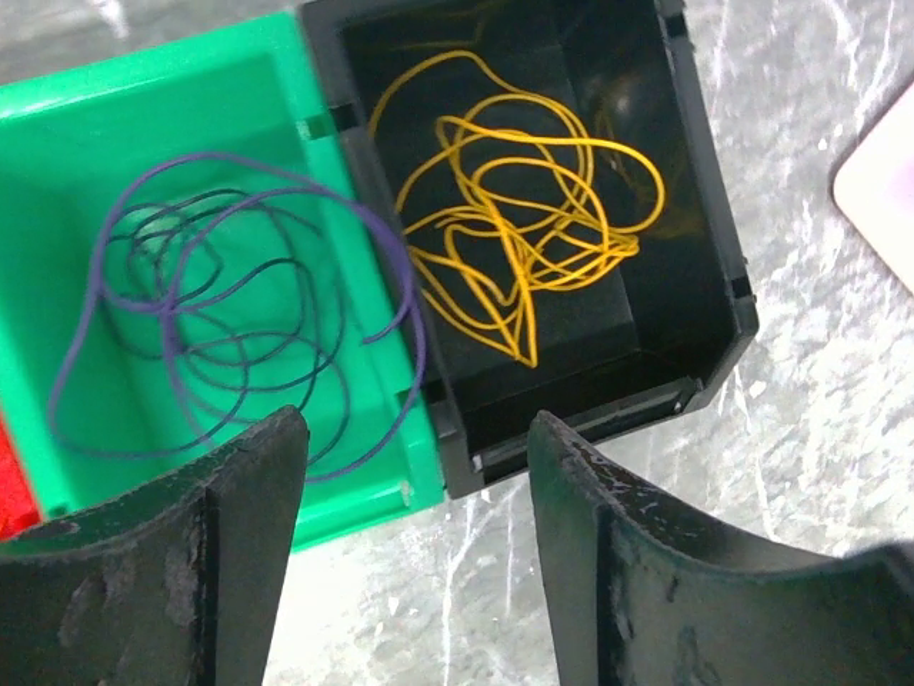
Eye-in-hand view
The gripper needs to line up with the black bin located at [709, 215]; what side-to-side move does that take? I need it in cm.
9.6cm right
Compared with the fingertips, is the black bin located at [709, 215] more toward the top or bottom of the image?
top
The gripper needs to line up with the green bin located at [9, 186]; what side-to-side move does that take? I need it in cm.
14.0cm left
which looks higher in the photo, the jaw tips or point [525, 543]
the jaw tips
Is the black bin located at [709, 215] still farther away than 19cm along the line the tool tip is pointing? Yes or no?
no
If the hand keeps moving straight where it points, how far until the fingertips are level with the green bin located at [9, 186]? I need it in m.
0.090m
